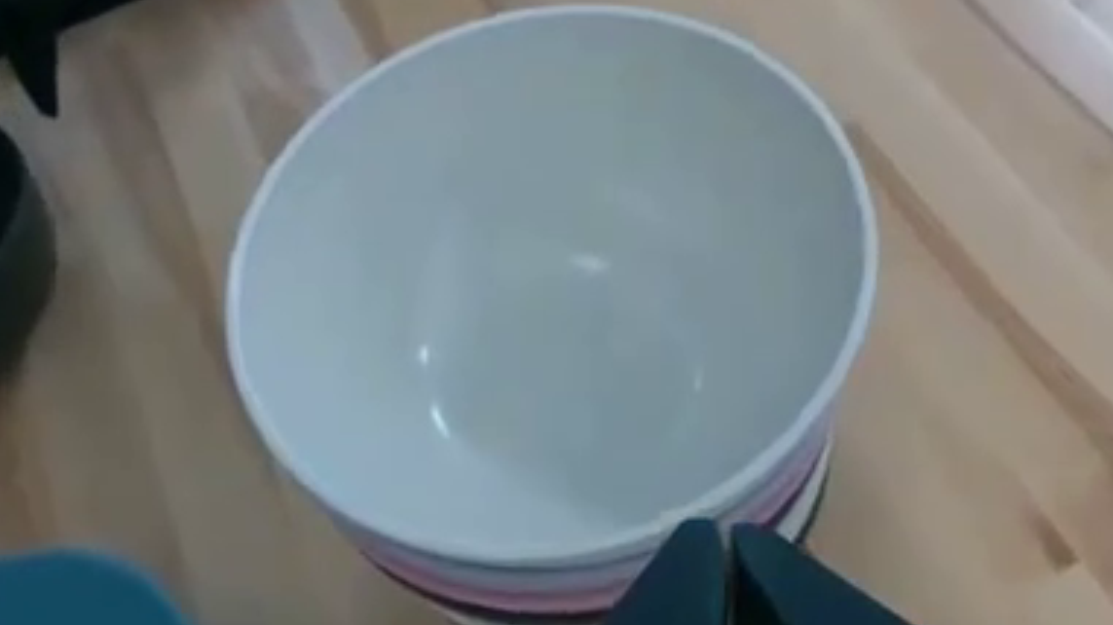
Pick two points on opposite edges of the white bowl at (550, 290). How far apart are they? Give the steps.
Physical span: about 14.5 cm
Edges: (274, 461), (856, 162)
Span in the image = sqrt((856 - 274)^2 + (461 - 162)^2) = 654 px
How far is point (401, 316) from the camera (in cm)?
26.3
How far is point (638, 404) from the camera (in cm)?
26.7
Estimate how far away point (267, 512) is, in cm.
39.5
